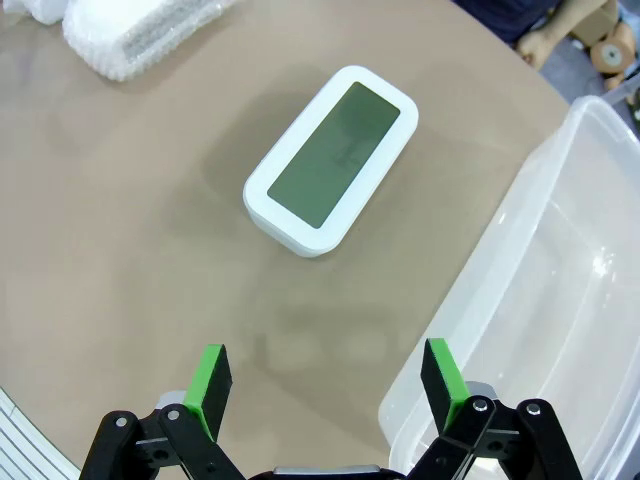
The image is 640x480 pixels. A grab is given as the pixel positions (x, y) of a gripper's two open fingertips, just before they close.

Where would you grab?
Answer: [[281, 131], [380, 199]]

